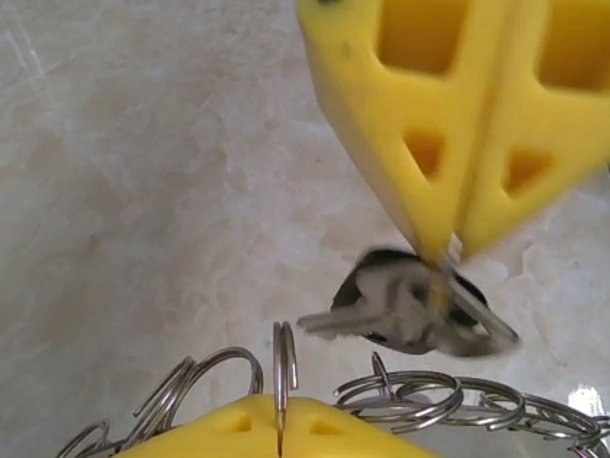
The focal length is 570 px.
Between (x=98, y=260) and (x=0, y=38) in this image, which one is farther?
(x=0, y=38)

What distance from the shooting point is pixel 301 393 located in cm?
32.6

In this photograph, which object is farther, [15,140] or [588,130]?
[15,140]

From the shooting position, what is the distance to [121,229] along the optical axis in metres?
0.410

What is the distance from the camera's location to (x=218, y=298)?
1.213 feet

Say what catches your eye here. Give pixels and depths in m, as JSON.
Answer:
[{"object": "table", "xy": [83, 186], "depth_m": 0.440}]

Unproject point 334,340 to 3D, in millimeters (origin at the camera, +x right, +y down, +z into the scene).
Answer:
(17, 67, 345)

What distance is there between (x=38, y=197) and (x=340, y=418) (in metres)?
0.416

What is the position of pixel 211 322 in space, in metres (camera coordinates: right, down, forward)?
(-0.059, 0.058, 0.359)

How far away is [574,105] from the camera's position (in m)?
0.068

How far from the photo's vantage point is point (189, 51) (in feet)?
1.782

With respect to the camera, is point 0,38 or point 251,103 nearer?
point 251,103

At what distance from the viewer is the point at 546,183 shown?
71 mm

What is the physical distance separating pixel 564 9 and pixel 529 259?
1.084 feet

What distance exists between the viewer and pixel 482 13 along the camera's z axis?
0.220ft

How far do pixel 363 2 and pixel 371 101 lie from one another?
1.2cm

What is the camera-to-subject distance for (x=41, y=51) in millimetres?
561
